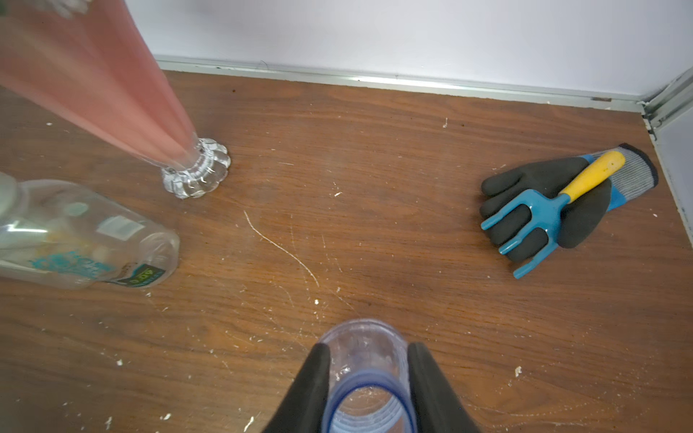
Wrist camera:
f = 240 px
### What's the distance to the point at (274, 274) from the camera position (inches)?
11.8

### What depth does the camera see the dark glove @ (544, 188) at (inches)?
12.4

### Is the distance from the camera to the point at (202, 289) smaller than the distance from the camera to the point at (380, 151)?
yes

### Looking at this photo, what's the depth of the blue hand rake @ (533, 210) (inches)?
11.5

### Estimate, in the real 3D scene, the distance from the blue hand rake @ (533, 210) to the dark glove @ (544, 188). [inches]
1.8

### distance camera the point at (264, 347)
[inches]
10.6

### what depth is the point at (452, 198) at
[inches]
13.5

